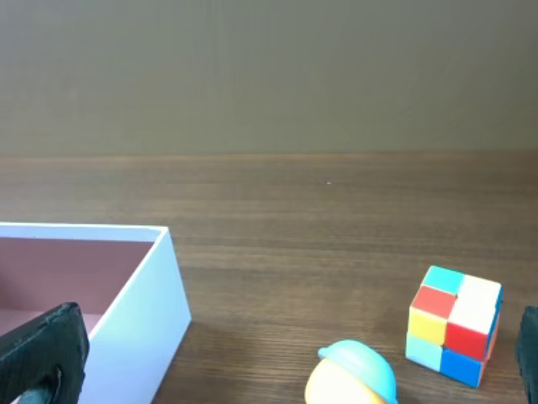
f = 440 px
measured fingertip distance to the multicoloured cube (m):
0.213
